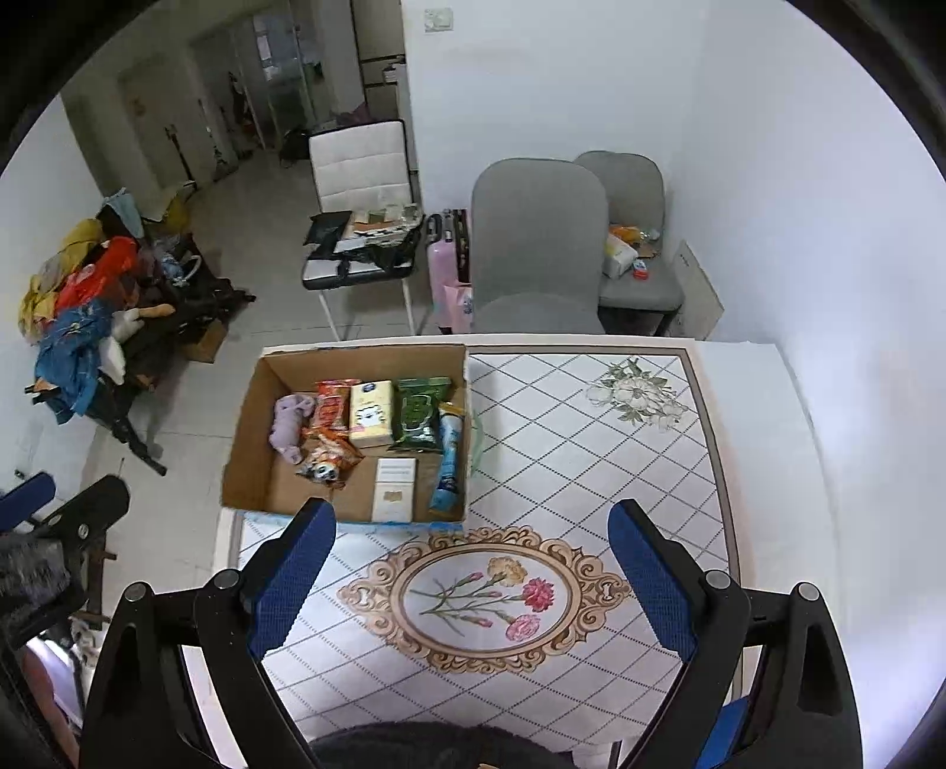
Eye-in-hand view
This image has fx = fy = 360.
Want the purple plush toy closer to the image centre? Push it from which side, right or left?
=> Left.
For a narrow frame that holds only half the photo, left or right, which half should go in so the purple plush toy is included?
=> Left.
